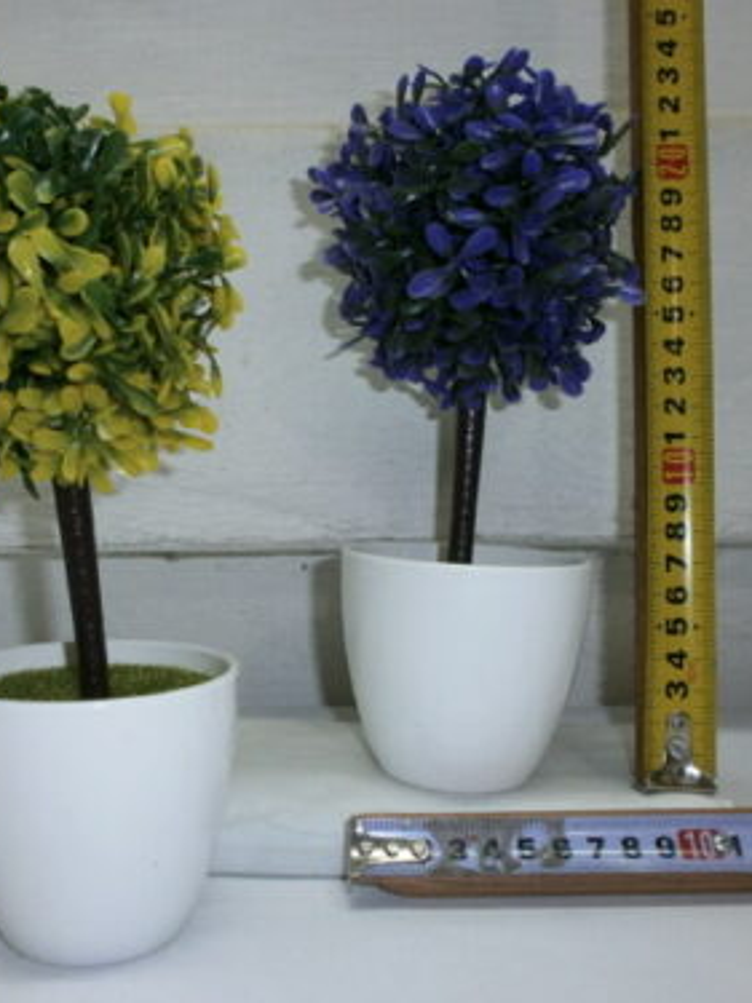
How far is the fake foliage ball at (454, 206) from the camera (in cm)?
32.3
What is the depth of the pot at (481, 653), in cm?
32.9
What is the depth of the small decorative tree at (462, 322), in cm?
32.6
